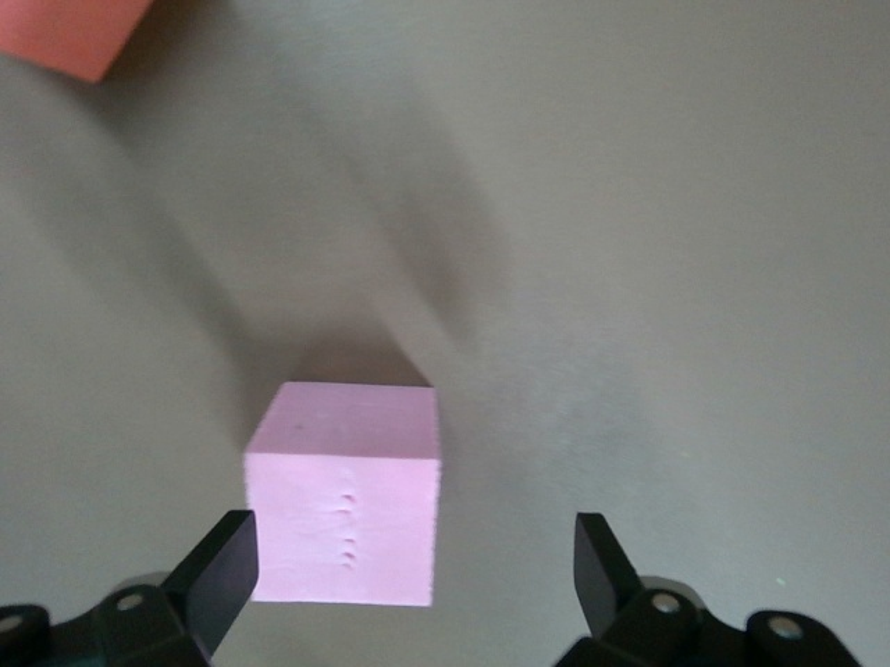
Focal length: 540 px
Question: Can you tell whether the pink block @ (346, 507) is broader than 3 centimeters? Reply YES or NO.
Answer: YES.

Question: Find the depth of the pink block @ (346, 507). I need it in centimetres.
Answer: ~17.8 centimeters.

